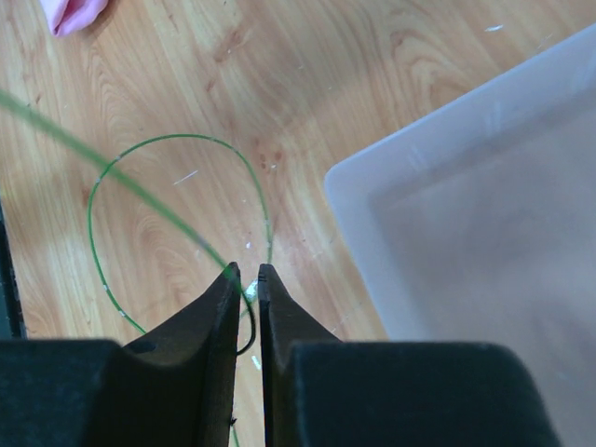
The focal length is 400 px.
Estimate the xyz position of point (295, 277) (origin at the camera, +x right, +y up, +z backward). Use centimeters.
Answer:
(-0.2, -3.1, -23.4)

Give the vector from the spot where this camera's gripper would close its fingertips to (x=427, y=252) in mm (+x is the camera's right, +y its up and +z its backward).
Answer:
(82, 4, -56)

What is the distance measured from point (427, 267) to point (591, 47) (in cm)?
10.8

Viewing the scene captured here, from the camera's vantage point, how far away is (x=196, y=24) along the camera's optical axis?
0.287m

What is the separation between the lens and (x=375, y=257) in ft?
0.706

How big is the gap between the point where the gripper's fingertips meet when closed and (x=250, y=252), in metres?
0.101

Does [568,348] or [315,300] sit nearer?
[568,348]

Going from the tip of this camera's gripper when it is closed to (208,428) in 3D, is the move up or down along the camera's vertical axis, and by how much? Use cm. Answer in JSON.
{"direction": "down", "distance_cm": 1.9}

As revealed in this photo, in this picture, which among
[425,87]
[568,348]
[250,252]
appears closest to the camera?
[568,348]

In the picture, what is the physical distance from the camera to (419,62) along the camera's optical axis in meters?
0.217

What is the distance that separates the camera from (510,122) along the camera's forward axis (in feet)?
0.635

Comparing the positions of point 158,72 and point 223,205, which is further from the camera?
point 158,72

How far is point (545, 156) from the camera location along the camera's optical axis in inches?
7.41

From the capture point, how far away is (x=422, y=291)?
0.204 m

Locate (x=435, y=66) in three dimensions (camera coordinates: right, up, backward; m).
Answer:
(0.071, 0.082, -0.214)

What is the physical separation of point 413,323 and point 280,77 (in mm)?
165

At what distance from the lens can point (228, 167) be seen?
26.2 cm

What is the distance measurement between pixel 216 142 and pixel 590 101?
201mm

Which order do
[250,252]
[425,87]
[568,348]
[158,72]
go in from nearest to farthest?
[568,348] → [425,87] → [250,252] → [158,72]

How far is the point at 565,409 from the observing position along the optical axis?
17.6cm

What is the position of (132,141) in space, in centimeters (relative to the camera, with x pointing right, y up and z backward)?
(-12.9, 6.4, -30.2)

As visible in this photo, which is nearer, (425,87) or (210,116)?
(425,87)

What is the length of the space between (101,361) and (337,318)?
19.5 cm

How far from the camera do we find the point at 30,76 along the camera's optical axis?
37.3 cm

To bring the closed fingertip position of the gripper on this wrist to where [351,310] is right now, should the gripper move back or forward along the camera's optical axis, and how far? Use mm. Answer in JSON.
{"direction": "forward", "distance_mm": 70}

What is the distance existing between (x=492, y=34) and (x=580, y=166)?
0.076 metres

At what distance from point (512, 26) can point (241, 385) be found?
24.1 cm
